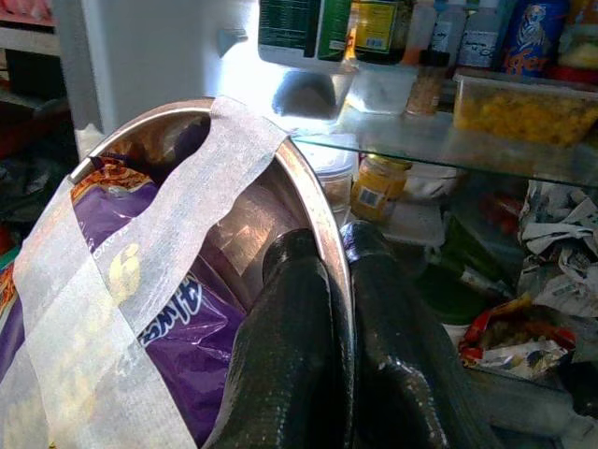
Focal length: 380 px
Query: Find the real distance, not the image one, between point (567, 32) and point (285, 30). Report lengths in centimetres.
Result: 37.6 cm.
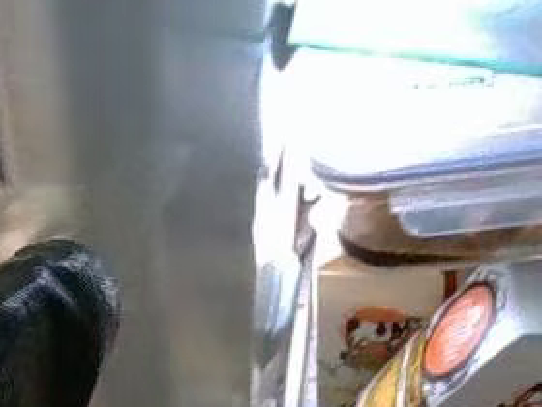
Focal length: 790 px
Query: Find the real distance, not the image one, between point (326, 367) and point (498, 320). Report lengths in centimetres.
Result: 13.9 cm.
